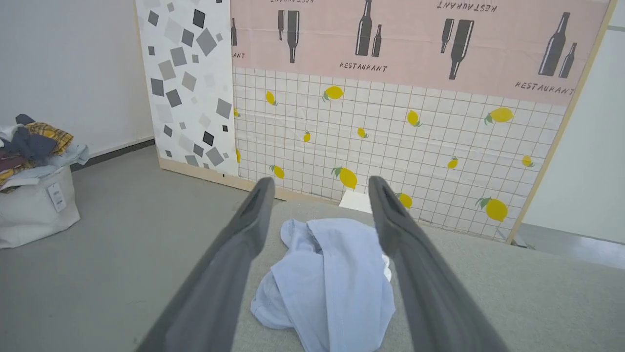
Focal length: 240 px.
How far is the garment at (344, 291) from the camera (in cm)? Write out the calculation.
Physical size ≈ 16.1 cm
Edges: (275, 264), (394, 311)
Size in pixels = √((394 − 275)² + (311 − 264)²) = 128 px
Depth = focal length × physical size ÷ size in pixels = 240 × 16.1 ÷ 128 = 30.2 cm
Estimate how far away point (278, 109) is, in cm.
106.5
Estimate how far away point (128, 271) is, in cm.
80.6
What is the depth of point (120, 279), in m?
0.774
